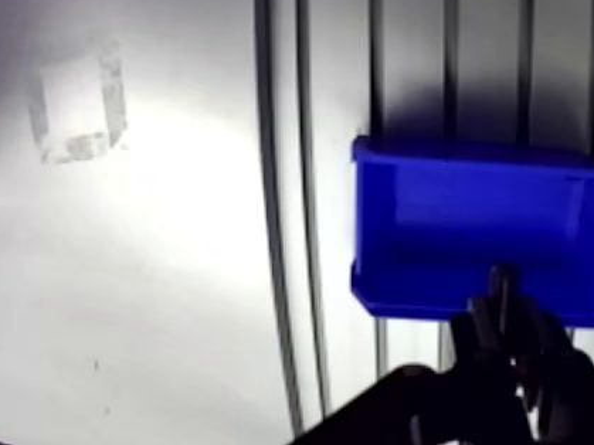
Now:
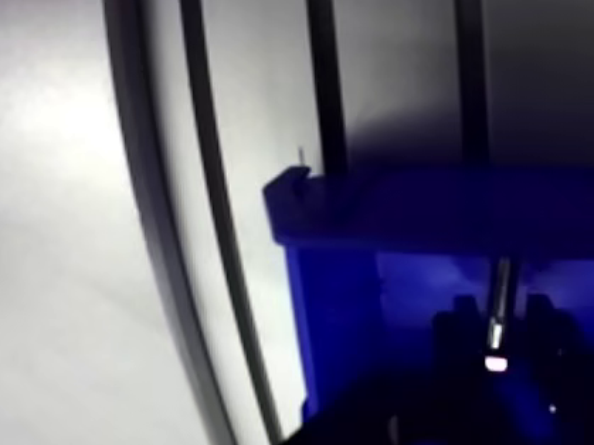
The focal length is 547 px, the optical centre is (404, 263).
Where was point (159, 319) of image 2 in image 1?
[258, 223]
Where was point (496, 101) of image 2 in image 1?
[462, 109]
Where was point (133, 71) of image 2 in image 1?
[263, 76]
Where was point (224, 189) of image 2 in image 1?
[309, 148]
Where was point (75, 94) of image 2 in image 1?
[226, 85]
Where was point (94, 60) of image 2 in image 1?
[242, 67]
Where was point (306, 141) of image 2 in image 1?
[362, 123]
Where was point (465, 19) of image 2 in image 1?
[449, 67]
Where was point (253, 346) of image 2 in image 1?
[311, 244]
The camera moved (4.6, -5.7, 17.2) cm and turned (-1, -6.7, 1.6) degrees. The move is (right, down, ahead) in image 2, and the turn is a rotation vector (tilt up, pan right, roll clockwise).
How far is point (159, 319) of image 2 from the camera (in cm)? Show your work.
In image 1: (258, 223)
Lens distortion: too large to triangulate
Estimated depth ≈ 21.9 cm
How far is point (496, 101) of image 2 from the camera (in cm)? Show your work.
In image 1: (462, 109)
Lens distortion: too large to triangulate
Estimated depth ≈ 17.4 cm
